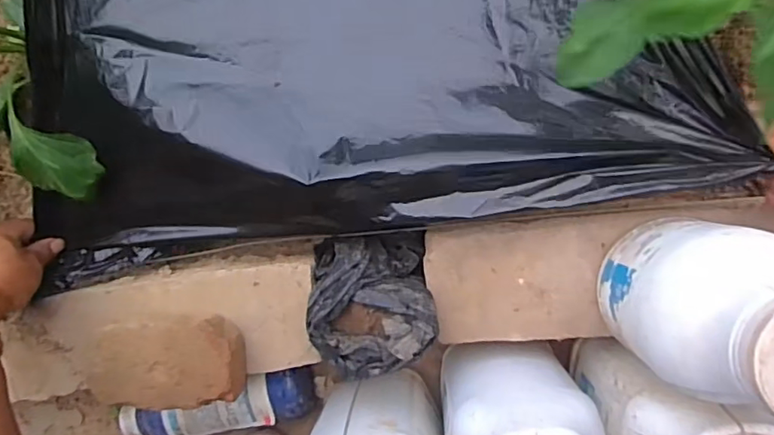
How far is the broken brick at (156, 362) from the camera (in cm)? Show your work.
Endpoints: (86, 370), (246, 359)
Physical size ≈ 16.5 cm
Size in the image = √((246 - 86)² + (370 - 359)²) = 160 px
Focal length ≈ 550 px
Distance from the camera = focal length × physical size / size in the image = 550 × 16.5 / 160 = 56.7 cm
